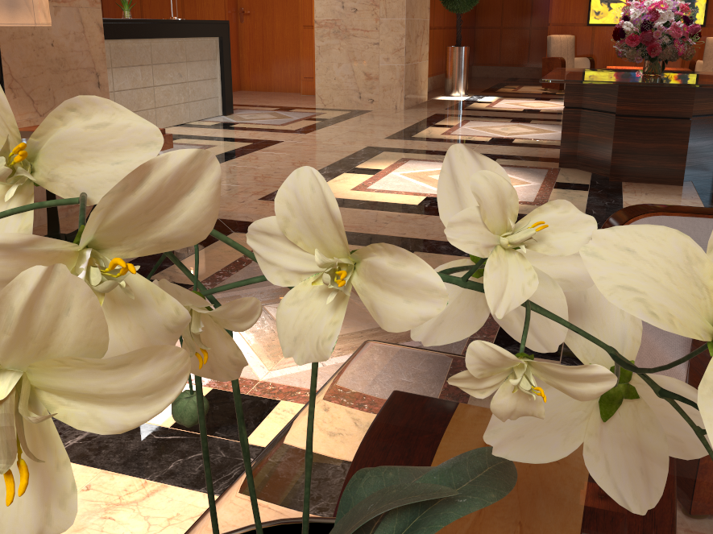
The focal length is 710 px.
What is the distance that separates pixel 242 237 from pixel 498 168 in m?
3.48

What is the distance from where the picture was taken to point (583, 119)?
5.58 m

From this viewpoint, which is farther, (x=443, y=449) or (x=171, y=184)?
(x=443, y=449)

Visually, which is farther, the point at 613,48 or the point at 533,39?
the point at 533,39

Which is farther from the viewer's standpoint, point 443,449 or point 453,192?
point 443,449

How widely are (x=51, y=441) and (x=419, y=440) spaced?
902mm

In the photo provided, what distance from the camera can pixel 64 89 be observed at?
4.14m

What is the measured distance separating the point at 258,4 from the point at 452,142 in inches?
240

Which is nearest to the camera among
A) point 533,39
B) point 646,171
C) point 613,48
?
point 646,171

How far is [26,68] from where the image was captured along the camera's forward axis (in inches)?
152

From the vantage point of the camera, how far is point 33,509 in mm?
282

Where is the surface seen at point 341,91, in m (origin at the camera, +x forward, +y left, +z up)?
(9.85, 0.20, 2.45)

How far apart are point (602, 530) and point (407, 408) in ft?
1.26

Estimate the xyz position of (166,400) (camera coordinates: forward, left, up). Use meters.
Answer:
(0.28, 0.07, -0.05)

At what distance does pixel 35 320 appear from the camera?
0.81ft

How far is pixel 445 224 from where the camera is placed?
50cm

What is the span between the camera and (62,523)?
0.95 feet

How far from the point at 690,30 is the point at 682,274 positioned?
582 cm

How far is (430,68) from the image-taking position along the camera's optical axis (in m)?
12.1

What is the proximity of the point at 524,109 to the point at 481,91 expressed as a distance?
2730 millimetres

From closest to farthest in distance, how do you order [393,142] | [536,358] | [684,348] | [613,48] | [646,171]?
[684,348] → [536,358] → [646,171] → [393,142] → [613,48]

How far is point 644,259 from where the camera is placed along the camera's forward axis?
0.30 m

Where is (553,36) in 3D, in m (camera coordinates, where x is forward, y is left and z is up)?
(12.42, -3.52, 4.10)
